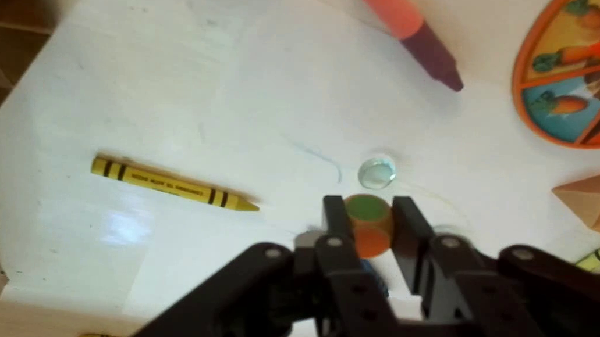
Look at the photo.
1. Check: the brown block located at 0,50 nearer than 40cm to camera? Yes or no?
yes
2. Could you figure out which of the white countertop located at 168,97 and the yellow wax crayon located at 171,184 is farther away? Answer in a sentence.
Between the white countertop located at 168,97 and the yellow wax crayon located at 171,184, the object deeper in the scene is the yellow wax crayon.
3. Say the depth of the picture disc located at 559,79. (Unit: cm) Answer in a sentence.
The distance between the lens and the picture disc located at 559,79 is 17.5cm.
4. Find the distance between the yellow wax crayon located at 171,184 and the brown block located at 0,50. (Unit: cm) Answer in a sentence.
The distance of the yellow wax crayon located at 171,184 from the brown block located at 0,50 is about 9.2cm.
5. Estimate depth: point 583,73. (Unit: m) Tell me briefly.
The camera is separated from point 583,73 by 0.172m.
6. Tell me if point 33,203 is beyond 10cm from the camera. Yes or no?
yes
